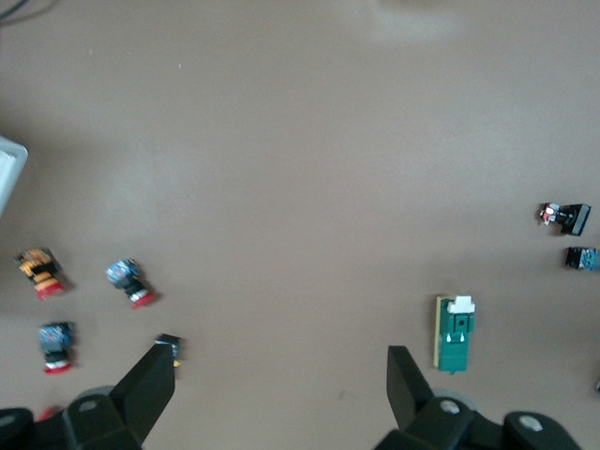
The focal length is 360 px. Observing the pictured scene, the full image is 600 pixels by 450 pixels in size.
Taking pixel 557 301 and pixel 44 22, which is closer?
pixel 44 22

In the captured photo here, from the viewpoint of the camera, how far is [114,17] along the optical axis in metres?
0.553

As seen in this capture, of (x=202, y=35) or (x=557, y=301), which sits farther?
(x=557, y=301)

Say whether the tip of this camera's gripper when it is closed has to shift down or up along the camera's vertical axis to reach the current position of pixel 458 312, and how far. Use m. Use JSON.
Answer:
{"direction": "down", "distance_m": 0.068}

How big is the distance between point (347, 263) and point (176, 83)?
394mm

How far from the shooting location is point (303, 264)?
0.597 m

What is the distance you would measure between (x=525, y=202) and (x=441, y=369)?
0.311 meters

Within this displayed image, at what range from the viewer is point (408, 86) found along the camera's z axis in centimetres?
57.7

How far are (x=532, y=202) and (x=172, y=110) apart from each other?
1.985 feet

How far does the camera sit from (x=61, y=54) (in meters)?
0.556

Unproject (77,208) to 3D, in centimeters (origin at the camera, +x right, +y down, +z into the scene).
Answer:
(-36.2, -3.3, 57.8)

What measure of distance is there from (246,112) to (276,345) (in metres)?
0.382

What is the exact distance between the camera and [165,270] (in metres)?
0.591

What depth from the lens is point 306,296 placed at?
60.2 cm

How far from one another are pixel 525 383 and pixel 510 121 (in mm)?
450

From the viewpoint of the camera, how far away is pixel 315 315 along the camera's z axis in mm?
606

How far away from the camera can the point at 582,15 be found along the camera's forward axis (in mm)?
575

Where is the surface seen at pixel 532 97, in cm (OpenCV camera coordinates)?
(37.4, -21.3, 58.5)

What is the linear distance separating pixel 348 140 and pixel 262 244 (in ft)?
0.713

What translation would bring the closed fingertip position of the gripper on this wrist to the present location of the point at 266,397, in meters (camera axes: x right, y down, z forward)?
(-0.051, 0.225, 0.451)

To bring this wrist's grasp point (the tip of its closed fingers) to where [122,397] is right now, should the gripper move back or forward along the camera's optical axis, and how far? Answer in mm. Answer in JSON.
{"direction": "back", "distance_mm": 50}

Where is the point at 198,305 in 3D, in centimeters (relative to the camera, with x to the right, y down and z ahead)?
(-17.2, 12.5, 59.8)

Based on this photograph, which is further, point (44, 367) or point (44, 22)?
point (44, 367)

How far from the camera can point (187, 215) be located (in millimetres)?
584

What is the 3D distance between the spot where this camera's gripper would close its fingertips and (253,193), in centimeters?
44.2
